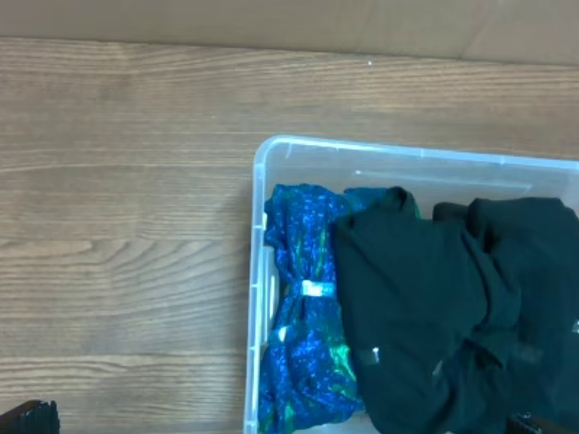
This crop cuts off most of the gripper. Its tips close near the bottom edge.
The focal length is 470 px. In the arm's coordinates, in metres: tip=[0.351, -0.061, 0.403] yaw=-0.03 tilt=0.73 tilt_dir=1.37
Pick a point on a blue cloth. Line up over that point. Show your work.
Blue cloth: at (304, 327)
Where the gripper would land: (221, 396)
Error right in the image ≈ 0.063 m
Error up in the image ≈ 0.059 m
Image right, in the arm's axes = (cos(yaw), sin(yaw)) = (cos(-0.03), sin(-0.03)) = (1.000, -0.030)
Image up, in the arm's axes = (-sin(yaw), cos(yaw)) = (0.030, 1.000)
Move = error right * image right + error up * image up = 0.063 * (1.000, -0.030) + 0.059 * (0.030, 1.000) = (0.065, 0.057) m
Goal = tip + move = (0.351, -0.061) + (0.065, 0.057) = (0.416, -0.004) m
Distance to move = sqrt(0.065^2 + 0.057^2) = 0.086 m
Lined up to begin with (within 0.02 m)? 0.086 >= 0.02, so no
